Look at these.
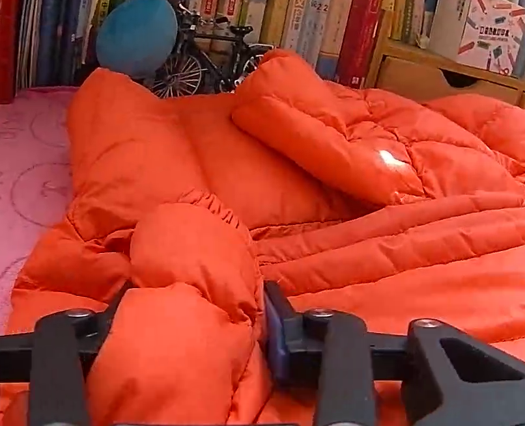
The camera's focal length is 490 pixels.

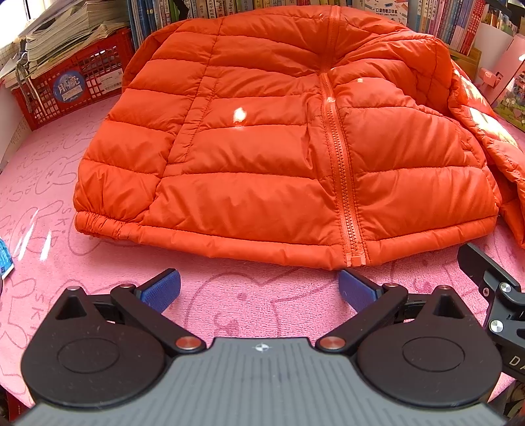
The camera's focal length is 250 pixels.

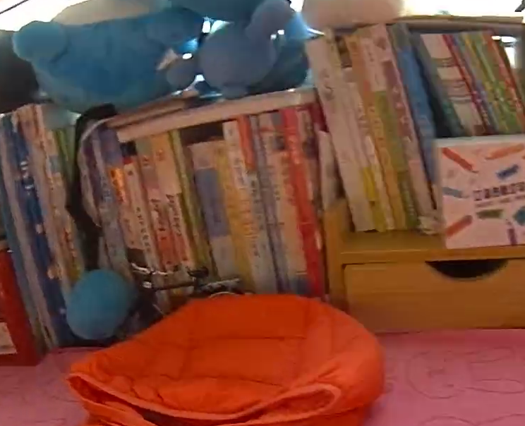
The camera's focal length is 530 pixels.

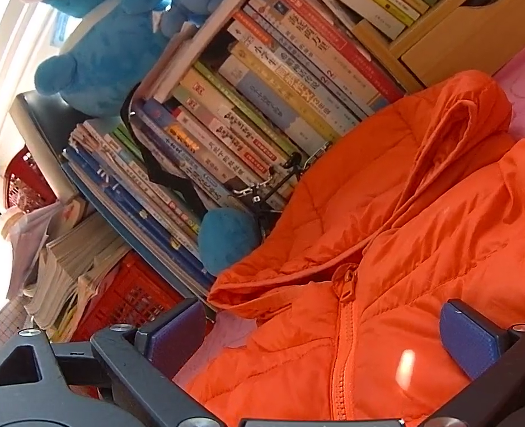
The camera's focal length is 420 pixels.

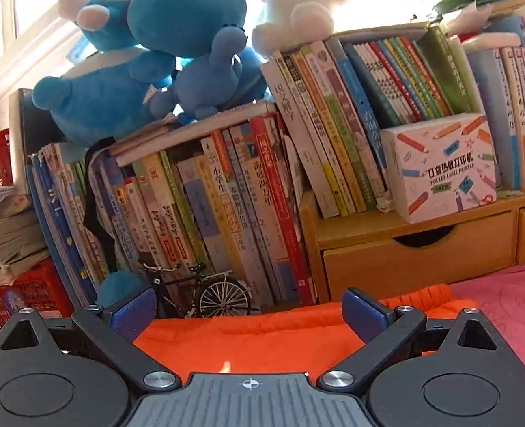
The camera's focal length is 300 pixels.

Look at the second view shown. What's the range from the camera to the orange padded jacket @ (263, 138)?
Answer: ~17.9 centimeters
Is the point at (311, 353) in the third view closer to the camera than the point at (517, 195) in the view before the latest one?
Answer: nope
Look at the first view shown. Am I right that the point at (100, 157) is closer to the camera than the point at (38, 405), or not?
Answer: nope
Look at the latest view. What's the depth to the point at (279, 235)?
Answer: ~34.5 centimeters
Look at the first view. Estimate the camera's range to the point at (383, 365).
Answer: ~9.9 centimeters
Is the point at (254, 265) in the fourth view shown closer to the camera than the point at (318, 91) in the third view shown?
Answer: yep
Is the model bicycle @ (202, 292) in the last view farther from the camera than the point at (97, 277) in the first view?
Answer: yep
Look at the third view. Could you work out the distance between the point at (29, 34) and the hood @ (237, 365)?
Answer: ~38.4 centimeters
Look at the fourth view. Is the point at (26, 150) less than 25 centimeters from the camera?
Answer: nope
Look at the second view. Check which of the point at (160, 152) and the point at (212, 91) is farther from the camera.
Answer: the point at (212, 91)
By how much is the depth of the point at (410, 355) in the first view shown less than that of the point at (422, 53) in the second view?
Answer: 9.2 centimeters
